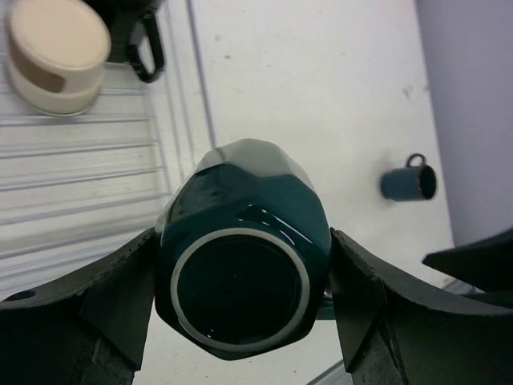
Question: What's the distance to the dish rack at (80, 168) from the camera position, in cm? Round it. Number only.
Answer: 32

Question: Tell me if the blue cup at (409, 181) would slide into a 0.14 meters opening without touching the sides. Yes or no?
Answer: Yes

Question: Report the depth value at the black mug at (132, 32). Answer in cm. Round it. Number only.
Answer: 30

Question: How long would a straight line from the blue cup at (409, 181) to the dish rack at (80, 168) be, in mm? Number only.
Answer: 497

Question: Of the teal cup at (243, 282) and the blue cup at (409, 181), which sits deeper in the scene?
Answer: blue cup

